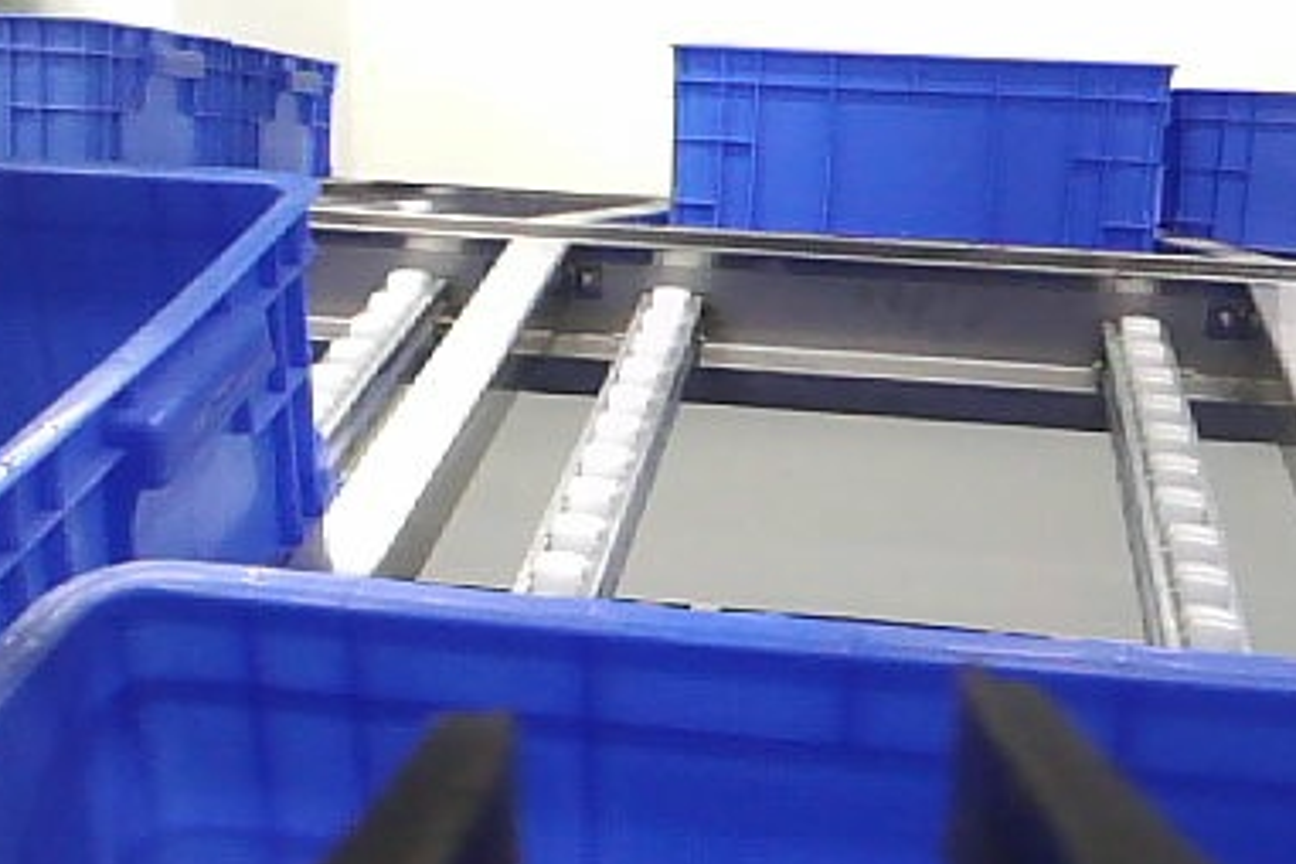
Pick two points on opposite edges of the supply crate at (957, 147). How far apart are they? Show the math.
Physical size ≈ 39.0 cm
Edges: (677, 135), (1160, 158)
Apparent size = √((1160 - 677)² + (158 - 135)²) = 484 px
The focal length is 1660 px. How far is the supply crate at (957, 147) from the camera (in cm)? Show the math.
Depth = focal length × physical size / apparent size = 1660 × 39.0 / 484 = 133.8 cm
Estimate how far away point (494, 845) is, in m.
0.101
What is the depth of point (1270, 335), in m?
0.957
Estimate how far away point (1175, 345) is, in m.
1.031
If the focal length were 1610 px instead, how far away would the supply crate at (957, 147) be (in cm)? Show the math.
Depth = focal length × physical size / apparent size = 1610 × 39.0 / 484 = 129.7 cm
